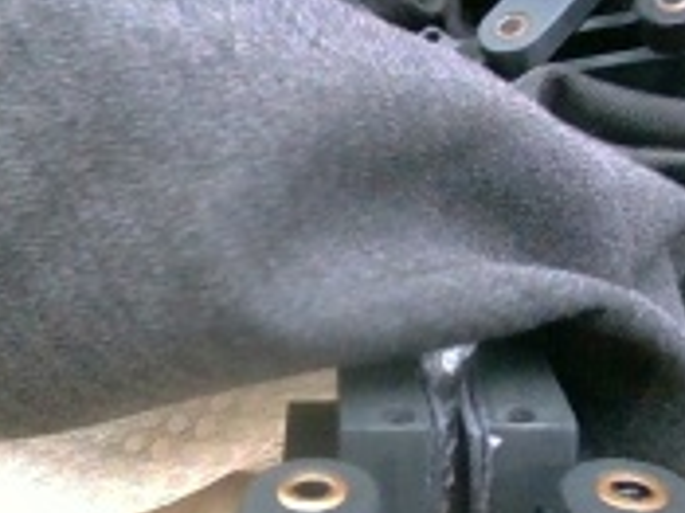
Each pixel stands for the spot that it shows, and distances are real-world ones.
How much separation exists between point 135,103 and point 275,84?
0.092 feet

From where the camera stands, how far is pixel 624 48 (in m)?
0.139

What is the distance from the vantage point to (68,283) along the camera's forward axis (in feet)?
0.345

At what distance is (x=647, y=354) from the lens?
0.091 meters

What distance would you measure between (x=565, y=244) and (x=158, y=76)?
0.051m

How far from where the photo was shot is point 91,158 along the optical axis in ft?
0.339

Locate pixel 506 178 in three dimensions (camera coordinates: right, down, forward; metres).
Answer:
(0.017, -0.008, 0.088)

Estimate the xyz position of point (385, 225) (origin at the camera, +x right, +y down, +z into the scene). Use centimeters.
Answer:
(0.4, -0.3, 8.6)

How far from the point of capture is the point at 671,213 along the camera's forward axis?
3.82 inches

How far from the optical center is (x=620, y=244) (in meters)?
0.093

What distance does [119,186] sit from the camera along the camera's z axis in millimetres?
103

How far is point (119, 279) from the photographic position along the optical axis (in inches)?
3.70

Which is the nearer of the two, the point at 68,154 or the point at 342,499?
the point at 342,499

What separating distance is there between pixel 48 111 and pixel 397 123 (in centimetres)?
4.6

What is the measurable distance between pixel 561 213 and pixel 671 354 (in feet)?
0.062

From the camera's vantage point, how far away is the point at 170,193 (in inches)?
3.49

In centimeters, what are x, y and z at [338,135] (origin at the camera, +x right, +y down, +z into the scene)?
(0.0, -1.1, 8.1)

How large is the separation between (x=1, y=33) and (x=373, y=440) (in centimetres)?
6.7

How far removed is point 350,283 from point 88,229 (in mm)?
38
